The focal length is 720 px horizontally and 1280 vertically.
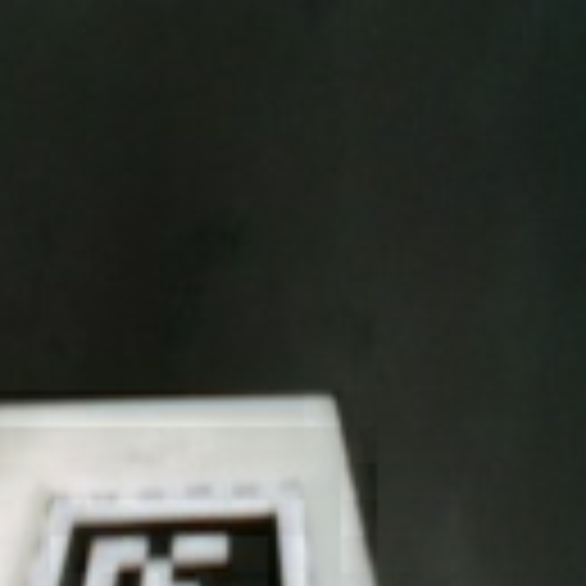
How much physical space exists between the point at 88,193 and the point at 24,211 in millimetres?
12

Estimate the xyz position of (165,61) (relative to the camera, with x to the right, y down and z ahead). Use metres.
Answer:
(-0.023, -0.024, 0.129)

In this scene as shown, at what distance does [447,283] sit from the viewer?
0.462 ft

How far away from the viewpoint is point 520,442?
0.483 feet

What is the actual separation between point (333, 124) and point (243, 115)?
17 mm

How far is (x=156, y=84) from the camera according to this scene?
130 millimetres

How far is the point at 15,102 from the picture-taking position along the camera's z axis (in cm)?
12.8

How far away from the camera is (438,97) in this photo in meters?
0.135

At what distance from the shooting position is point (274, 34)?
131 millimetres

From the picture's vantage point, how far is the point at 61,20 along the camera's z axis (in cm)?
12.7

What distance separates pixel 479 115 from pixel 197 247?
54mm

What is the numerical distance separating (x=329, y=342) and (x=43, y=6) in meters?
0.063

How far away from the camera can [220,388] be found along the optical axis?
5.47 inches

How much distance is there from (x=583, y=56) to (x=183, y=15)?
0.073 metres

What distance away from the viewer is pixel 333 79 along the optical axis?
0.436 ft

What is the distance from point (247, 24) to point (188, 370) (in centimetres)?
3.8

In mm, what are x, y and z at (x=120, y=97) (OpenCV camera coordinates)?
(-31, -20, 129)

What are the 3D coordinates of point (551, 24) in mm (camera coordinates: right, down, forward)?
(47, -27, 135)
